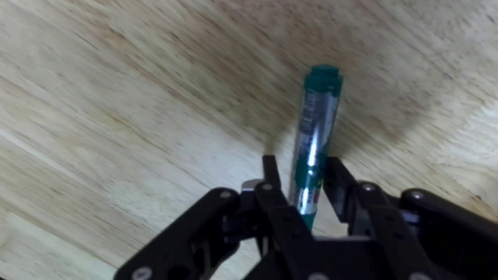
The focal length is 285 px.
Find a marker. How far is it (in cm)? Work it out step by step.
Pixel: (317, 125)
Endpoints: (295, 143), (328, 148)
Span in pixels = √((328 − 295)² + (148 − 143)²) = 33 px
Physical span ≈ 1.8 cm
Distance = focal length × physical span ÷ span in pixels = 285 × 1.8 ÷ 33 = 15.5 cm
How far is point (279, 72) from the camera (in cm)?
15.8
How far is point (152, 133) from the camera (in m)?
0.18
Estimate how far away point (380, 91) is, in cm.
15.8
